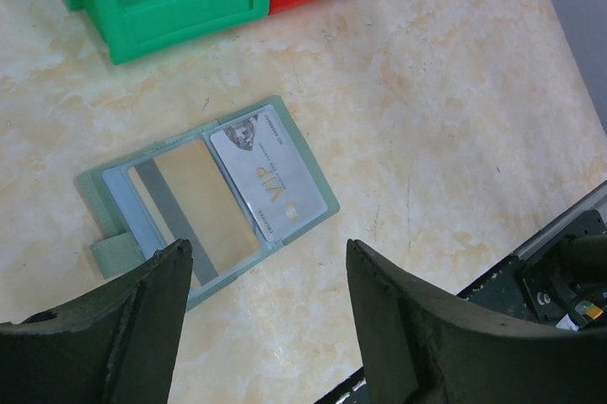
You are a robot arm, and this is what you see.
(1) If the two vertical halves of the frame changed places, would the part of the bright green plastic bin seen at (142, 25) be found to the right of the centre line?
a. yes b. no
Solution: a
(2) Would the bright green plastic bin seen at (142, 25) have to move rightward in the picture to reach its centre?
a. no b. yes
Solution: b
